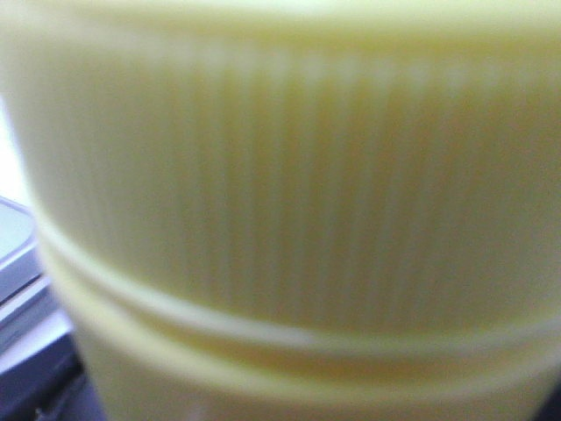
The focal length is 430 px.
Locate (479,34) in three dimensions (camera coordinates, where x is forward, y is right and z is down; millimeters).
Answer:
(89, 41, -34)

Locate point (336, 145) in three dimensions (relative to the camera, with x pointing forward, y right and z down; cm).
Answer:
(8.8, 1.2, -1.1)

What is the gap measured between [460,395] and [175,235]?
0.076 metres

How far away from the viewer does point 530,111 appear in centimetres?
8.7

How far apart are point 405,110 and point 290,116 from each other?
2.3 cm

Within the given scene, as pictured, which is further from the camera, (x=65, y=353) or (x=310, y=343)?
(x=310, y=343)

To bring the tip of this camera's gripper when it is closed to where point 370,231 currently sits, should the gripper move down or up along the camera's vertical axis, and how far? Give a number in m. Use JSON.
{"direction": "up", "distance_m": 0.025}

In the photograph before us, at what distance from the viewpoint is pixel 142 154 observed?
9.7 centimetres

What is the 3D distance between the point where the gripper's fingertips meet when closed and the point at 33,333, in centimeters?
13.7

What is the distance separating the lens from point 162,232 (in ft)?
0.342

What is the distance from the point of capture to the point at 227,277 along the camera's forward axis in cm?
10.5

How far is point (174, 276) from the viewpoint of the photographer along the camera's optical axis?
10.9 centimetres

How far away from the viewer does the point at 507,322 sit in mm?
106

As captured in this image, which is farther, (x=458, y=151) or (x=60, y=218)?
(x=60, y=218)

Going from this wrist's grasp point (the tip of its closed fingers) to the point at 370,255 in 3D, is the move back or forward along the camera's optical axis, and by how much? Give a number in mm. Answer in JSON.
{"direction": "back", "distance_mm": 20}

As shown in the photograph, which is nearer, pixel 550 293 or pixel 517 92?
pixel 517 92

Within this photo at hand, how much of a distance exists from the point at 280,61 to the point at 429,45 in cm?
3.0

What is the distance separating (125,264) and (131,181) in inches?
1.03

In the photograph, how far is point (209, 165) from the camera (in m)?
0.094

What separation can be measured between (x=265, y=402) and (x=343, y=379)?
0.063 feet

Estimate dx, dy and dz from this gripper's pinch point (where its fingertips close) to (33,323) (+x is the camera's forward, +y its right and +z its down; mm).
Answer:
(78, -112, 23)

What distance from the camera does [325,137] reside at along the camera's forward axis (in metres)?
0.088

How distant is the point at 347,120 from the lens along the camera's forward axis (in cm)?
8.7

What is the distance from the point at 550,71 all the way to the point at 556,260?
43mm

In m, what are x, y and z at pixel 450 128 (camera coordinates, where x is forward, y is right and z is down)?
(0.086, 0.034, -0.014)
